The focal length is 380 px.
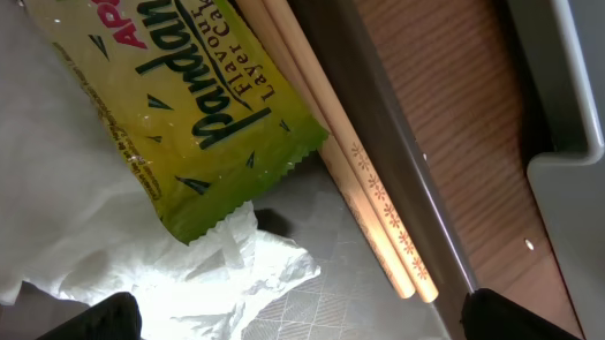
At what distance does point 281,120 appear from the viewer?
11.4 cm

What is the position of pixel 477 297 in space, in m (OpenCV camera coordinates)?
(0.042, 0.031, 0.088)

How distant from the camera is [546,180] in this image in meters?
0.157

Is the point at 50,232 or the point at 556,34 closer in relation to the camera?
the point at 50,232

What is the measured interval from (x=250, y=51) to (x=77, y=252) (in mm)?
76

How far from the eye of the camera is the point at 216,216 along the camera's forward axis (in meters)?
0.096

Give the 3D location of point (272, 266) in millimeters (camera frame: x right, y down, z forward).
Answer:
(-10, 31, 120)

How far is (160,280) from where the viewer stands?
110 millimetres

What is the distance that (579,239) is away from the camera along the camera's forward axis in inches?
6.28

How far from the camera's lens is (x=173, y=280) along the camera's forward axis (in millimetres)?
111

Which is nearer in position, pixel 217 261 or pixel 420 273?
pixel 217 261

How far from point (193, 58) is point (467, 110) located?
0.361ft

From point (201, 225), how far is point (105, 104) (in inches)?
1.41

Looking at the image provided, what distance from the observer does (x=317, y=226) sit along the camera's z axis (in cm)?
13.7

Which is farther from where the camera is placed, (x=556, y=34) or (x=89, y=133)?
(x=556, y=34)

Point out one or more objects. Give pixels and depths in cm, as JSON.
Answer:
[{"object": "chopsticks", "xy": [358, 189], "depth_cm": 13.1}, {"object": "crumpled tissue", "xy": [197, 293], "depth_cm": 11.2}, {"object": "snack wrapper", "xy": [173, 97], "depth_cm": 9.7}]

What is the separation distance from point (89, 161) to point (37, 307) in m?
0.058

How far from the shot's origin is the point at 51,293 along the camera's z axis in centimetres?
10.8
